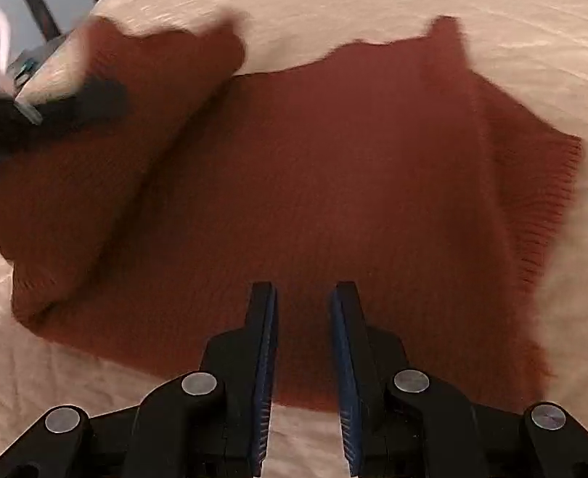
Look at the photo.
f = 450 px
Prompt: Where in the image do you see the rust-brown ribbed knit garment, and how far from the camera (in mm)?
Response: 325,177, 181 mm

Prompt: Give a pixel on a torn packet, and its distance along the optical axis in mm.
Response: no torn packet visible

Prompt: Depth reading at point 513,107, in mm?
Response: 173 mm

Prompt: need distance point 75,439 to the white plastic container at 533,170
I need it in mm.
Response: not found

